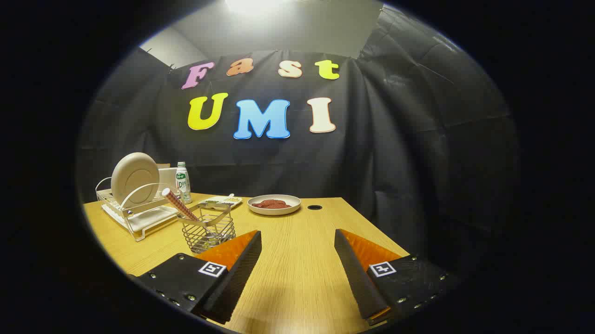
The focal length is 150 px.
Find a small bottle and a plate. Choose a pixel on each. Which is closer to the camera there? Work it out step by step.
Small bottle: pixel (182, 180), depth ≈ 50.8 cm
Plate: pixel (292, 201), depth ≈ 57.6 cm
Depths: 50.8 < 57.6
Answer: small bottle
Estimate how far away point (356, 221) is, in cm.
35.6
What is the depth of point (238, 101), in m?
0.854
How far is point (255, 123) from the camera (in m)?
0.863
